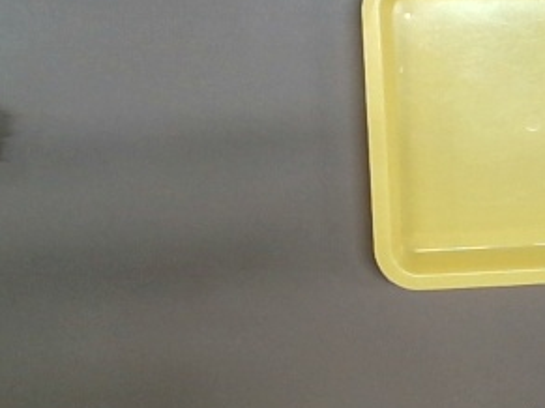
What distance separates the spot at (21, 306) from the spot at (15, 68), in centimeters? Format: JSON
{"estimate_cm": 20.7}
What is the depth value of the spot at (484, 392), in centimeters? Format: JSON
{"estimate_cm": 63.9}
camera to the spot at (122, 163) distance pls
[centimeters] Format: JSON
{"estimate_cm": 62.7}
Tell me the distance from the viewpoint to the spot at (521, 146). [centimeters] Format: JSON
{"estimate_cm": 58.3}
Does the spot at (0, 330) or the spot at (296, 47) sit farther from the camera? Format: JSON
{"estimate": "spot at (0, 330)"}
